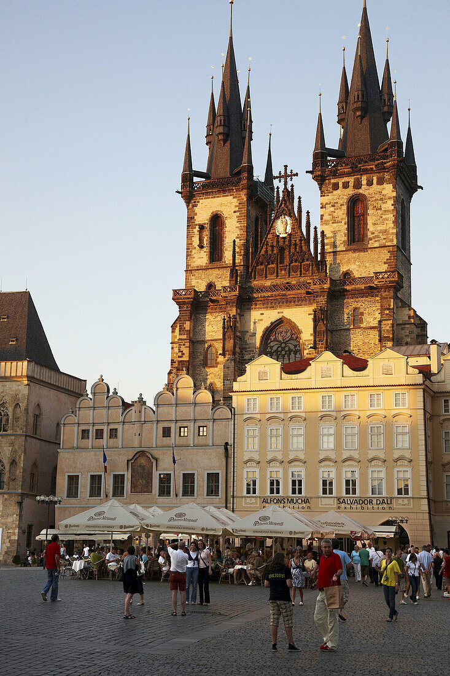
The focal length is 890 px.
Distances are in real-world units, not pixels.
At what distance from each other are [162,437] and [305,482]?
8858 mm

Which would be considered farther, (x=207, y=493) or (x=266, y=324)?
(x=266, y=324)

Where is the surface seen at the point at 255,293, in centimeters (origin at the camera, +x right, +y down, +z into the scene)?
(222, -322, 6444)

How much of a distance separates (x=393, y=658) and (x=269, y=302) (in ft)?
170

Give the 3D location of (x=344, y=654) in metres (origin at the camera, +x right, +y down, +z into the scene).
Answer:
(1.73, 4.58, 12.89)

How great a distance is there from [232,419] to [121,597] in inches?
1080

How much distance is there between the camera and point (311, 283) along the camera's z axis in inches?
2447

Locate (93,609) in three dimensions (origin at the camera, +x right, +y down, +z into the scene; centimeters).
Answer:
(-281, 576, 1895)

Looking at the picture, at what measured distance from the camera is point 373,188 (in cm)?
6606

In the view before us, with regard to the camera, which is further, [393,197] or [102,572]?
[393,197]

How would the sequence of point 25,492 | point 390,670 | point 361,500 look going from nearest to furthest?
point 390,670, point 361,500, point 25,492

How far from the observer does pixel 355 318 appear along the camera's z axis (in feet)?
202

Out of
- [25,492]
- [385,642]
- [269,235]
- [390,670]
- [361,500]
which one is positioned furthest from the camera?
[269,235]

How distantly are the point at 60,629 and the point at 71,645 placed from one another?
2.15m

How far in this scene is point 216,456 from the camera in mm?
49406

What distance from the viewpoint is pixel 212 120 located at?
75562 millimetres

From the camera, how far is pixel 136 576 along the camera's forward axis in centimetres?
1808

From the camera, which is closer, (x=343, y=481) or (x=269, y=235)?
(x=343, y=481)

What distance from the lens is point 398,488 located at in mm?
45281

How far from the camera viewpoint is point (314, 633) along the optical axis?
1580 centimetres

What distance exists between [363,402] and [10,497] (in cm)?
2337

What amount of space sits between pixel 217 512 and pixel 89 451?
68.6 ft

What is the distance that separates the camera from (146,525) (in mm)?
29406
